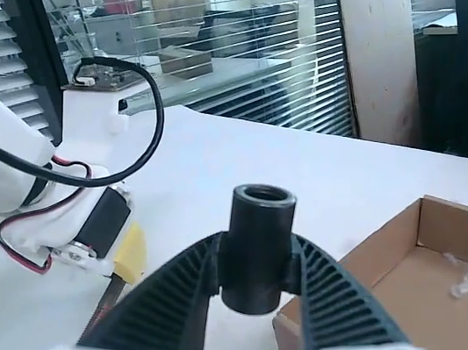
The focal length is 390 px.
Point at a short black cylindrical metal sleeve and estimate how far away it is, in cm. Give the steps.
Pixel: (261, 217)
Endpoints: (246, 314), (265, 184)
Size in pixels = sqrt((265 - 246)^2 + (314 - 184)^2) = 131 px
Physical size ≈ 3.7 cm
Depth = focal length * physical size / size in pixels = 390 * 3.7 / 131 = 11.0 cm
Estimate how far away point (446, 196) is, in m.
0.345
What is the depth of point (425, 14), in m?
1.092
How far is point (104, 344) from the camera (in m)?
0.079
